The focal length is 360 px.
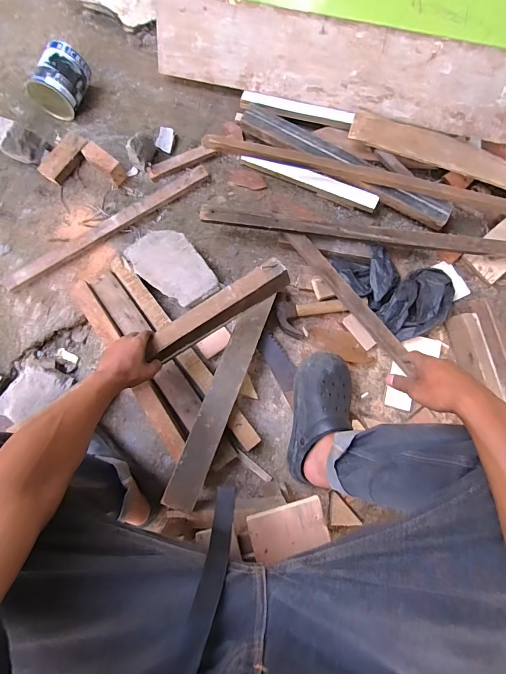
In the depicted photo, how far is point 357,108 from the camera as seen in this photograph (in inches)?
36.22

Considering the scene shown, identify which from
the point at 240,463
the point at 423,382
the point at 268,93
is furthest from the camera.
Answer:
the point at 268,93

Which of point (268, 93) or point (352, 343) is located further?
point (268, 93)

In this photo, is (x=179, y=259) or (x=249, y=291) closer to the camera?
(x=249, y=291)

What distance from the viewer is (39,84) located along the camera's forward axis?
87.9cm

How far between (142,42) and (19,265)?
0.72 m

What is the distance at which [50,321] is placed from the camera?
0.86 metres

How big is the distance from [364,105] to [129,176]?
2.062 feet

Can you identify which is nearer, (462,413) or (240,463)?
(462,413)

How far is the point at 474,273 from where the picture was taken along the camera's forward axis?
2.864 ft

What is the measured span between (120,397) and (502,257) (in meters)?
0.94

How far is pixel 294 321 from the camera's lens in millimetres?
847

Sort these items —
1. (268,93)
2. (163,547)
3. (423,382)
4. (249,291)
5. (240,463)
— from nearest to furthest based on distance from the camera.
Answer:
(163,547) → (423,382) → (249,291) → (240,463) → (268,93)

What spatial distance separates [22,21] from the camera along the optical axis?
40.37 inches

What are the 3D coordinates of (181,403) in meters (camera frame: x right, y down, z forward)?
(-0.156, 0.143, 0.780)

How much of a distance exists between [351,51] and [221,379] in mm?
830

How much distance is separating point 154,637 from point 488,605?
1.042 ft

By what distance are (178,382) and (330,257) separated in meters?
0.47

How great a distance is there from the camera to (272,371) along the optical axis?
2.693 ft

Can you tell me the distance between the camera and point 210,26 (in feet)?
2.88

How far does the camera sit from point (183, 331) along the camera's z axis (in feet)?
2.17

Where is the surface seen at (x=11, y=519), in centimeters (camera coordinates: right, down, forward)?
(-20.1, 15.2, 29.9)

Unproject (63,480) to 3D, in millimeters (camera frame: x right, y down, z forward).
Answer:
(-194, 147, 368)
